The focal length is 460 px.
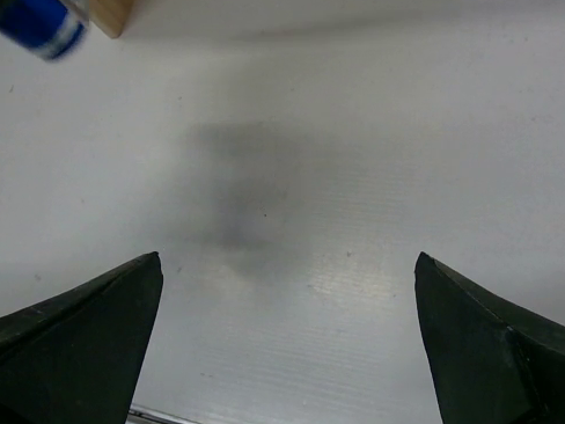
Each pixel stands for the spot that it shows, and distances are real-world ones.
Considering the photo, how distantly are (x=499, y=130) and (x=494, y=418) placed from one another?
0.277 meters

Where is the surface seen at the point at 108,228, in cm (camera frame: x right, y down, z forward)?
(-16.3, 1.6, 43.4)

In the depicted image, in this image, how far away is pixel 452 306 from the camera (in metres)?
0.109

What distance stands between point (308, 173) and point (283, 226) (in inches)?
1.89

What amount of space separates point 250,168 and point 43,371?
314 mm

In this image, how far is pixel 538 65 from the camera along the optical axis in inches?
12.71

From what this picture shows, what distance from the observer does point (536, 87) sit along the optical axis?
31.7 centimetres

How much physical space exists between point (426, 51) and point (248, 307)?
0.249 m

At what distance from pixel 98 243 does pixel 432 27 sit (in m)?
0.352

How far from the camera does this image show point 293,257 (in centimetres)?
34.6

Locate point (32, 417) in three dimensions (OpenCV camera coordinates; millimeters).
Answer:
(-45, 37, 82)

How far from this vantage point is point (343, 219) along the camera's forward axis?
1.120 ft

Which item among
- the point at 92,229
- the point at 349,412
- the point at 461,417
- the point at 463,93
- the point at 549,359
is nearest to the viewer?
the point at 549,359

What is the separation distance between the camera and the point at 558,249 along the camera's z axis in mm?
275

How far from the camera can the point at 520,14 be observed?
0.343m

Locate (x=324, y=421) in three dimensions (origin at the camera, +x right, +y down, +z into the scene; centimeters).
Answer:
(2.8, 13.6, 29.5)

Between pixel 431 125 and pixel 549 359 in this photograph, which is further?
pixel 431 125

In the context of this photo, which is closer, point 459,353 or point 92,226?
point 459,353

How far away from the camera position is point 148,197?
42.7cm

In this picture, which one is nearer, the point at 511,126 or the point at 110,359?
the point at 110,359

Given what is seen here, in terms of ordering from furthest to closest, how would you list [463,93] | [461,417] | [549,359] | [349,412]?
1. [463,93]
2. [349,412]
3. [461,417]
4. [549,359]

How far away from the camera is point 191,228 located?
394 mm

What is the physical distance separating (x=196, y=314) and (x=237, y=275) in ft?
0.150
